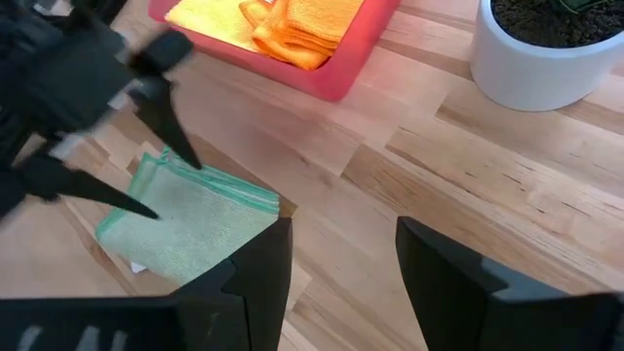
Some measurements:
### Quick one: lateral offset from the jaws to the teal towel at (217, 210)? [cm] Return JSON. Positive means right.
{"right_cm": -11.5}

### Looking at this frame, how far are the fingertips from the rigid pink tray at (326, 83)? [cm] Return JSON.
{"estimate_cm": 20.1}

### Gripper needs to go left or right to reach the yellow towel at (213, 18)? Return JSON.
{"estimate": "left"}

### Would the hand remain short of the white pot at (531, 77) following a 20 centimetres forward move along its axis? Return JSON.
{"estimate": false}

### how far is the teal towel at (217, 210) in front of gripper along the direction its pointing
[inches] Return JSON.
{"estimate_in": 7.8}

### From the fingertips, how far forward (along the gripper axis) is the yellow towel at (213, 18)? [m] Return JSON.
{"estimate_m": 0.316}

